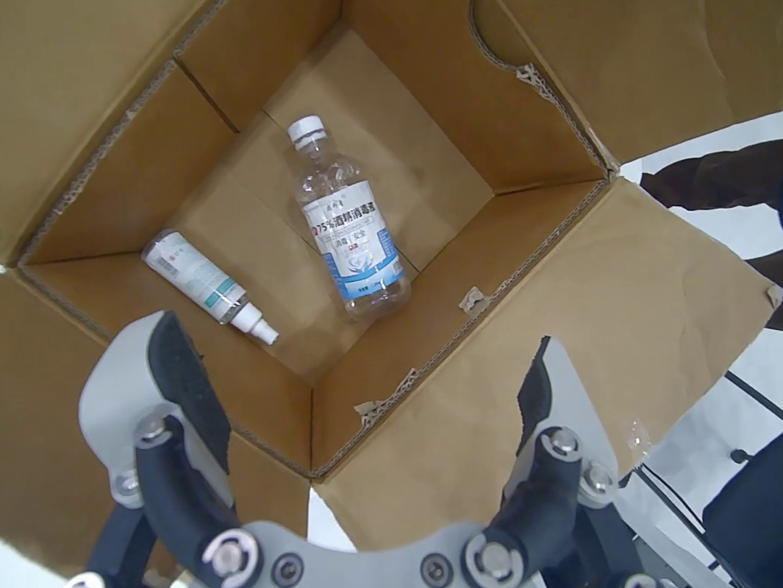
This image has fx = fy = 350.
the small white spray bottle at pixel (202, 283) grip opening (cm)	3.8
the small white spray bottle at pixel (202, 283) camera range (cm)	31.7
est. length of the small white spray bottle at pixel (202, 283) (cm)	14.2
